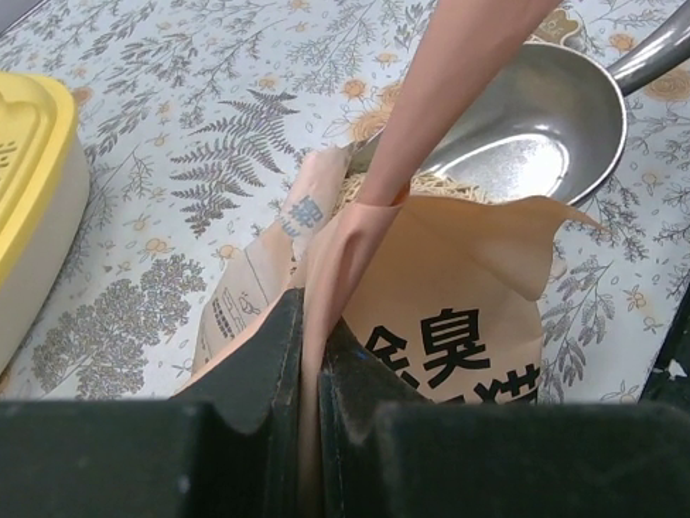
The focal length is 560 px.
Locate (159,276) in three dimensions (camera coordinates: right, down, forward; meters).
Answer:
(-0.134, 0.013, 0.393)

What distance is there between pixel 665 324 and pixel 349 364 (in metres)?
0.297

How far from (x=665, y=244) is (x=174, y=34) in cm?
47.6

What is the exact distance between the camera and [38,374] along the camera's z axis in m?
0.364

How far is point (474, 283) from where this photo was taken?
0.155 m

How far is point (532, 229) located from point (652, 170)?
11.61 inches

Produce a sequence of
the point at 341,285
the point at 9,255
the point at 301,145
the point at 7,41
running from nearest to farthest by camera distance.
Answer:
the point at 341,285
the point at 9,255
the point at 301,145
the point at 7,41

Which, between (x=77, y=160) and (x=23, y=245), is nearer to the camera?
(x=23, y=245)

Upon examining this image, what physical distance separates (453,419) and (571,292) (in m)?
0.337

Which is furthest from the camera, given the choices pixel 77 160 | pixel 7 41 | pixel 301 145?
pixel 7 41

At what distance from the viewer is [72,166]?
392 mm

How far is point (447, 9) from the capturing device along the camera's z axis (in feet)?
0.277

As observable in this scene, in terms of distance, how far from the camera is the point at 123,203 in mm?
436

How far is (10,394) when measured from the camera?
1.177 feet

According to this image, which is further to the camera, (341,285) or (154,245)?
(154,245)

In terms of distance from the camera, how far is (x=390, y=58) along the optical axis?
48.3 centimetres

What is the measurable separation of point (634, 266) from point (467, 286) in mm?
243

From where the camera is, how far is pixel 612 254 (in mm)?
357

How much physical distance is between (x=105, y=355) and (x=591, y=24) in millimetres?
467

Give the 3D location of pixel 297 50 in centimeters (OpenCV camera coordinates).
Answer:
(-4.4, -19.4, 50.7)

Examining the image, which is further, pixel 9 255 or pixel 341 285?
pixel 9 255

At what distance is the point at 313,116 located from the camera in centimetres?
45.8

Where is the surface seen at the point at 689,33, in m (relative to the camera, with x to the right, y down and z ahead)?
(0.129, -0.085, 0.210)
